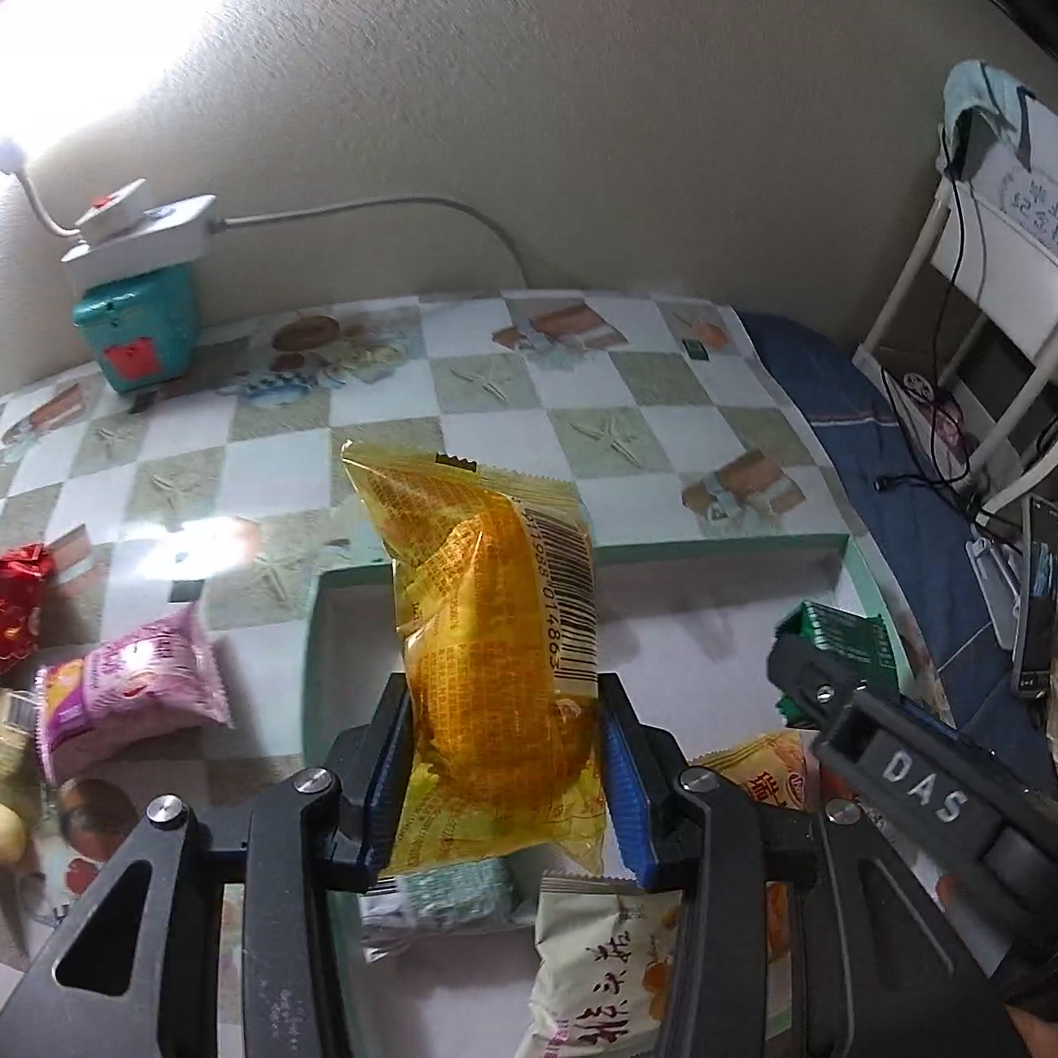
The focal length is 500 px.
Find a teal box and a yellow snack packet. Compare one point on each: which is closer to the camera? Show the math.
Teal box: at (136, 326), depth: about 24.0 cm
Yellow snack packet: at (494, 619), depth: about 10.3 cm
Comparison: 10.3 < 24.0
Closer: yellow snack packet
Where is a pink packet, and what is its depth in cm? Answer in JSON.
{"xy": [132, 692], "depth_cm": 14.9}
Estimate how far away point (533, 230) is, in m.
0.336
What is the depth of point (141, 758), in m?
0.167
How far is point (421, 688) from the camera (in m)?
0.107
